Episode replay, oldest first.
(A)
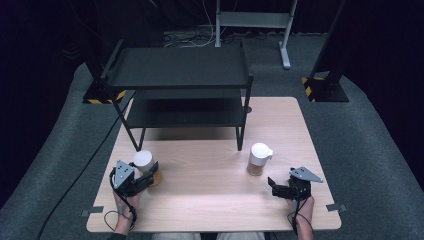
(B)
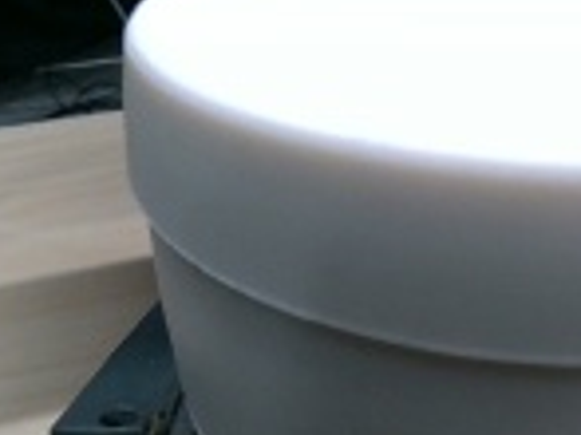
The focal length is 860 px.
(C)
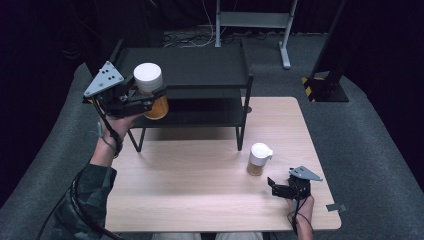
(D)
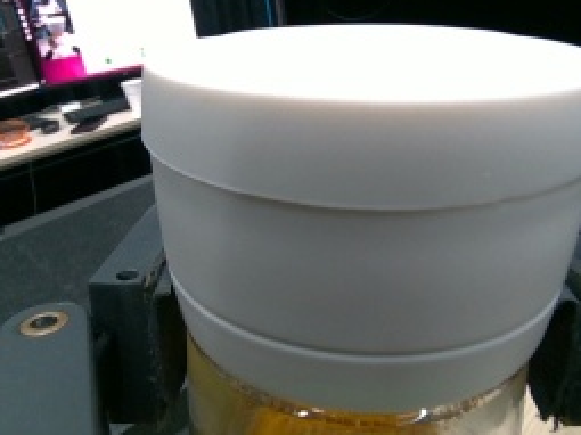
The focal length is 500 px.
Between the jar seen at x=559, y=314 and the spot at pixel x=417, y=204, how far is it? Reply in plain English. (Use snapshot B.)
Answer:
1cm or so.
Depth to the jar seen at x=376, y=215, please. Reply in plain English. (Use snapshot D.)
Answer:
Depth: 5cm.
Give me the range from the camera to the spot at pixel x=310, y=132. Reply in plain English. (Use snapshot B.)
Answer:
Around 5cm.
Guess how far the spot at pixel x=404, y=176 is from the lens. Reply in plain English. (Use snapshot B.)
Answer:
Estimated at 5cm.
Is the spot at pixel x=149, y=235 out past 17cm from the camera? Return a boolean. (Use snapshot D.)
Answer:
false
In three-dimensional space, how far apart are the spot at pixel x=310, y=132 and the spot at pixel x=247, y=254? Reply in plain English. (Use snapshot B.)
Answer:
Looks like 1cm.
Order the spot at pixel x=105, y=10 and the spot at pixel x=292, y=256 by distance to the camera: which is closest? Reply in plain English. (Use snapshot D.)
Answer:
The nearer one is the spot at pixel x=292, y=256.
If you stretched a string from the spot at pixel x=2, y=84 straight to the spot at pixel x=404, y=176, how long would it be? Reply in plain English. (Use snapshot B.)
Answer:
Looks like 225cm.
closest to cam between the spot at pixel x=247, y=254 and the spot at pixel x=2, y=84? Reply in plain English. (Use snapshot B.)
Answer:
Looks like the spot at pixel x=247, y=254.
